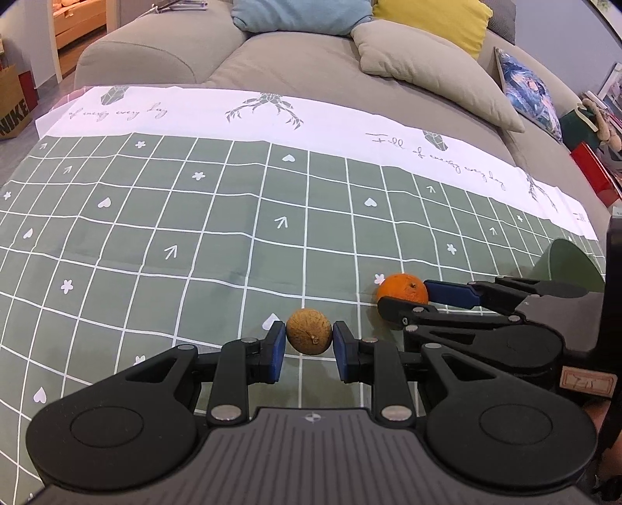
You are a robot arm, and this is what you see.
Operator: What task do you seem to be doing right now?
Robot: Gripping or moving a walnut
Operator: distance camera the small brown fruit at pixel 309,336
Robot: about 14.7 cm
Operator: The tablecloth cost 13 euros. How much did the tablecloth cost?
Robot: The tablecloth cost 13 euros.
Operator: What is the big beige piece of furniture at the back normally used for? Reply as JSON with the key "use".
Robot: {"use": "sitting or lounging"}
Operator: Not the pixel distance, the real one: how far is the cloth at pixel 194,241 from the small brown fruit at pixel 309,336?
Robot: about 14.9 cm
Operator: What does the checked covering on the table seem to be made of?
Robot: Fabric
